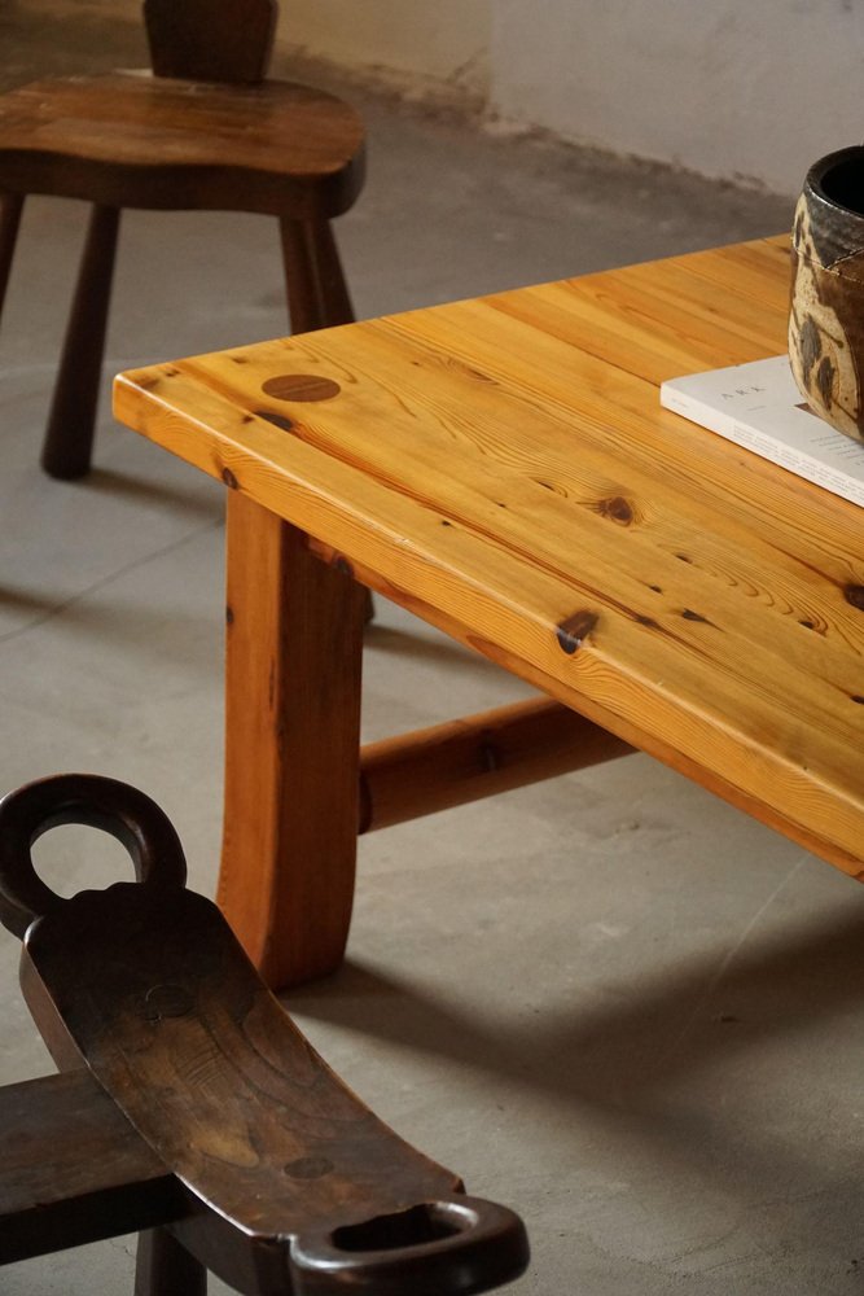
I'd like to know the width of the stool leg at column 83, row 354. Use a full sentence.
The real width of the stool leg at column 83, row 354 is roughly 0.04 meters.

What's the camera depth reading for the stool leg at column 83, row 354? Use a full sentence.
The distance from the camera to the stool leg at column 83, row 354 comes out to 2.83 meters.

How long would the stool leg at column 83, row 354 be if I held it up to a ruler? Use a full sentence.
End to end, the stool leg at column 83, row 354 spans about 0.29 meters.

